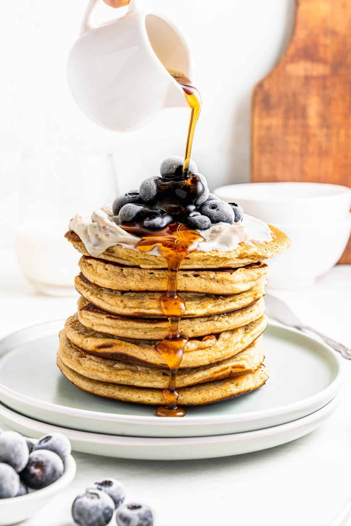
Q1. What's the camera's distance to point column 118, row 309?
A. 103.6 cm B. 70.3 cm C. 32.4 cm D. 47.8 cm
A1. D

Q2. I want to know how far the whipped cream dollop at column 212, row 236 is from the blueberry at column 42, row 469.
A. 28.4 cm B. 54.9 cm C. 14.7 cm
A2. C

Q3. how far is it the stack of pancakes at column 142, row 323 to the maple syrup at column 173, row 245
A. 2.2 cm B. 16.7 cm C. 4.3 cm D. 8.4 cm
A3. C

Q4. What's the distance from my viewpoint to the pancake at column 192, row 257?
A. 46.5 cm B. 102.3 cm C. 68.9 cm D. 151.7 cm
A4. A

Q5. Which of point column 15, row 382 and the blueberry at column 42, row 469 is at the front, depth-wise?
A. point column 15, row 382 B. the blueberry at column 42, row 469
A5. B

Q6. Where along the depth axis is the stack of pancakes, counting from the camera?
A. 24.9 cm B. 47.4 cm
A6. B

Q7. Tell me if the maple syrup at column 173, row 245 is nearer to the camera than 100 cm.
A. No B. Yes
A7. B

